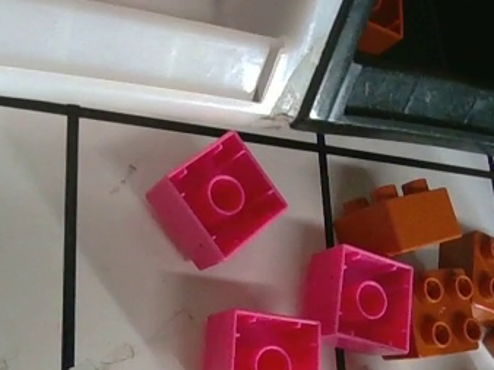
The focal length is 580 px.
> How much jaw opening does the hot pink lego near 357,291 require (centimeters)?
3.8 centimetres
